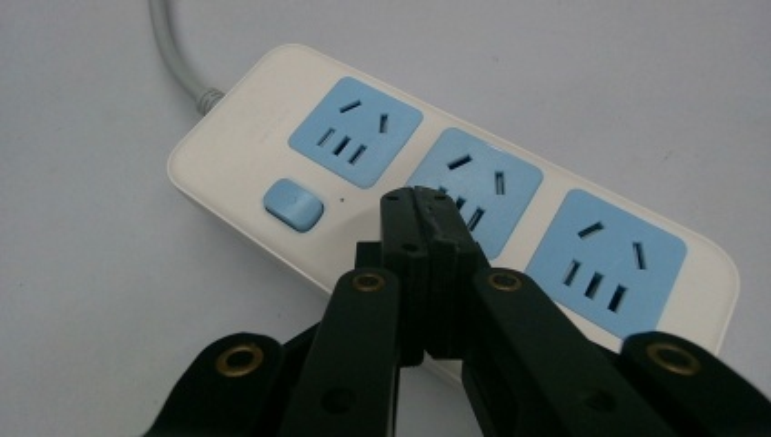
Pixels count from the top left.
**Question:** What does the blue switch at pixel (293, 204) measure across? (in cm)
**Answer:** Around 1.2cm

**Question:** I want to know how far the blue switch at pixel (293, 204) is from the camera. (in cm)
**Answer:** Around 11.9cm

